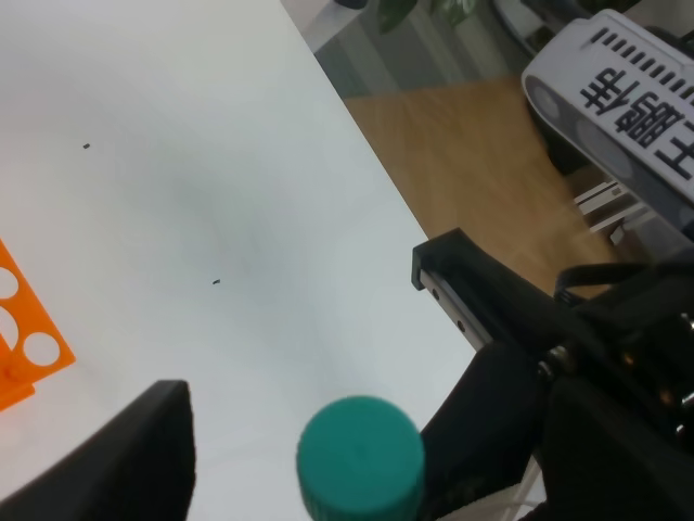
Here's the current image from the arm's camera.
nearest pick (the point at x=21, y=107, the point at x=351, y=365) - the point at x=21, y=107
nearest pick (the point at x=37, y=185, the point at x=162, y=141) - the point at x=37, y=185
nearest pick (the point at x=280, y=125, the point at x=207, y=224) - the point at x=207, y=224
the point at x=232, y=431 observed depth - 16.4 inches
